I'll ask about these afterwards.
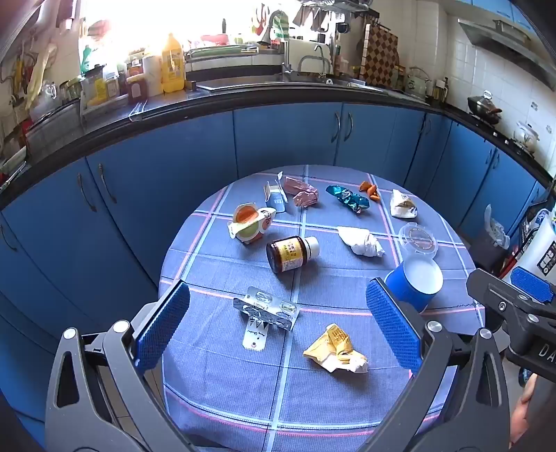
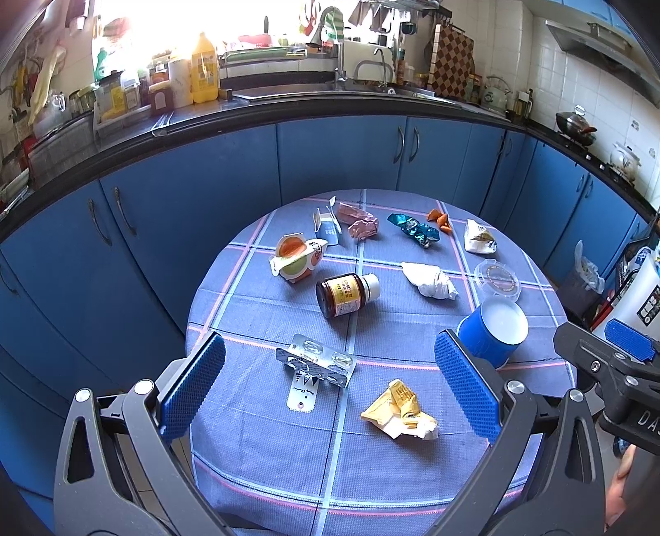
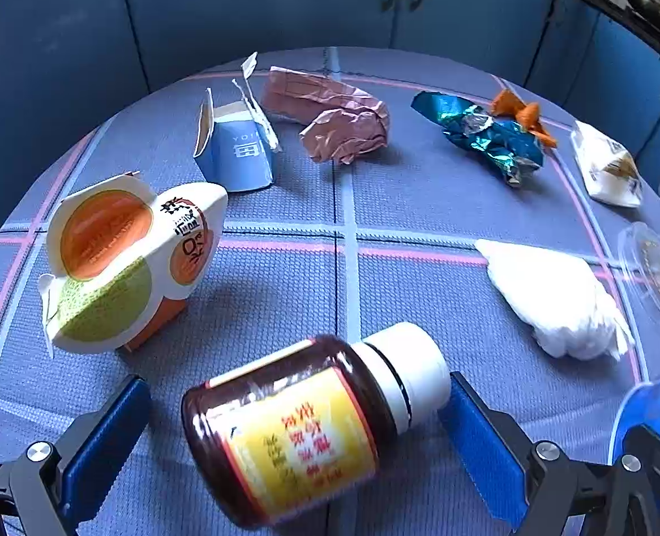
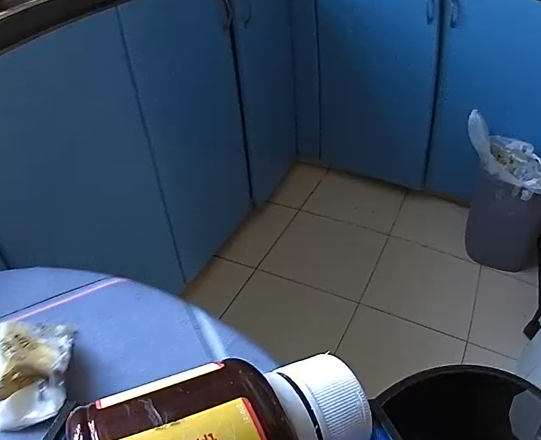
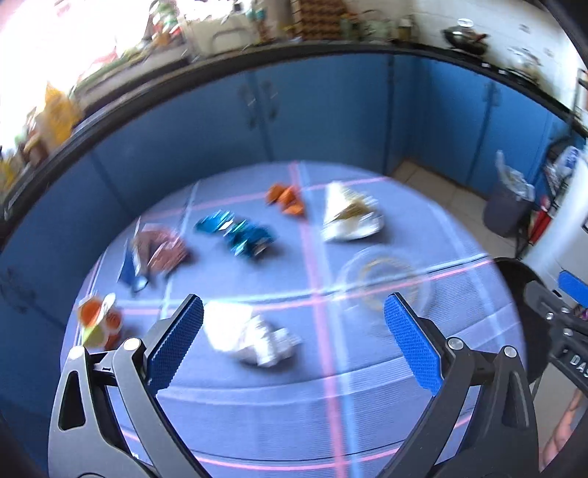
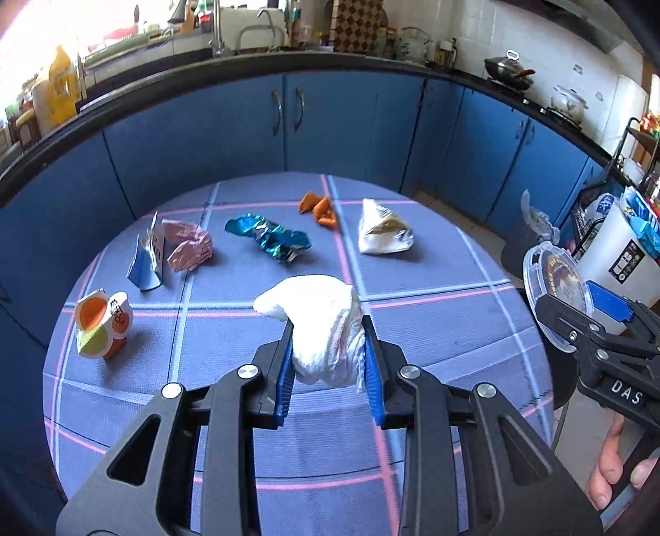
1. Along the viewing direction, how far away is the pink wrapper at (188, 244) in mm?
Approximately 238 mm
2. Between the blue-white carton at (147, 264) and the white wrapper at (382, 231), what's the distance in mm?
Approximately 259 mm
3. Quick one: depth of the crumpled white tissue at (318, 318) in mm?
Approximately 105 mm
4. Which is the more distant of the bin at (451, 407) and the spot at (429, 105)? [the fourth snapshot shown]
The spot at (429, 105)
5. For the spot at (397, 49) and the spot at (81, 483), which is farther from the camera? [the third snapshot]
The spot at (397, 49)
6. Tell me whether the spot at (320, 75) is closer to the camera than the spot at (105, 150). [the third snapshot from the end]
No
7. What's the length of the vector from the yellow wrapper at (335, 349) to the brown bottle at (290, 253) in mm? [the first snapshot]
Approximately 133 mm
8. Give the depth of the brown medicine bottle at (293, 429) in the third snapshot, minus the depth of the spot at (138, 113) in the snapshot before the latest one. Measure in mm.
-228 mm
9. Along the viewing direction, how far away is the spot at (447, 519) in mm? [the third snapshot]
Approximately 93 mm
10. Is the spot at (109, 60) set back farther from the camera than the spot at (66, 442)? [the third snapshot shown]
Yes
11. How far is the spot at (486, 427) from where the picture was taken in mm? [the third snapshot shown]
Approximately 81 mm
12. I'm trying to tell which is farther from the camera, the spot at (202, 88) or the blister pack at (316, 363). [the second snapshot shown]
The spot at (202, 88)
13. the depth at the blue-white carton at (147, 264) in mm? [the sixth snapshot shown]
Approximately 226 mm
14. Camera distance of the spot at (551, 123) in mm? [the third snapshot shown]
Approximately 247 mm
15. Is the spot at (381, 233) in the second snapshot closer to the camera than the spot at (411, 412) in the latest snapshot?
No
